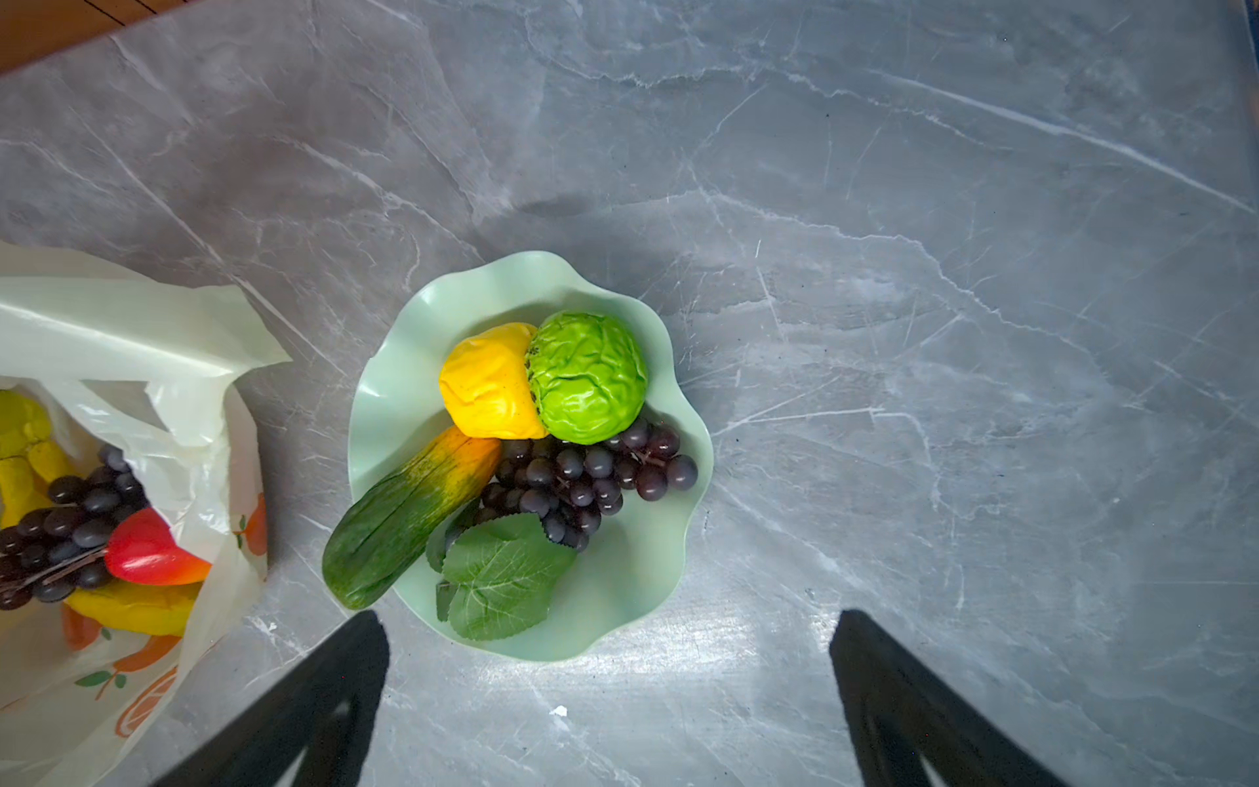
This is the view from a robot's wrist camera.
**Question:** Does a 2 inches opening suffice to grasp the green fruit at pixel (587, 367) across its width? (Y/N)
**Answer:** N.

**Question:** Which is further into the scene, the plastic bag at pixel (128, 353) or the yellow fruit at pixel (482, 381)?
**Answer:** The yellow fruit.

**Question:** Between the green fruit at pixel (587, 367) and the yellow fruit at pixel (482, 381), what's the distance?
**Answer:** 2.7 inches.

